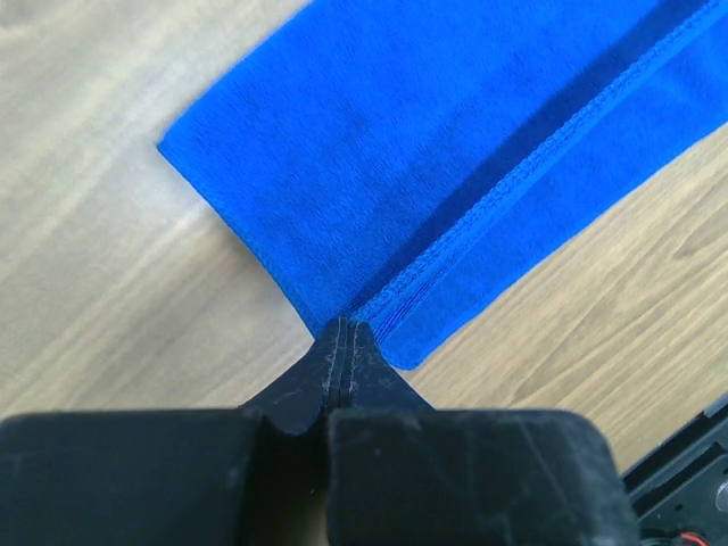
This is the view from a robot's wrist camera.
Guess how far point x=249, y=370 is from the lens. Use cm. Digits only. 21.9
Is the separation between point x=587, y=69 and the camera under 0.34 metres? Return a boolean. true
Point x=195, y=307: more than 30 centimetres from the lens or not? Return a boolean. false
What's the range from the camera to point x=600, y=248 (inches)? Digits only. 9.2
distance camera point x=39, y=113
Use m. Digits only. 0.171
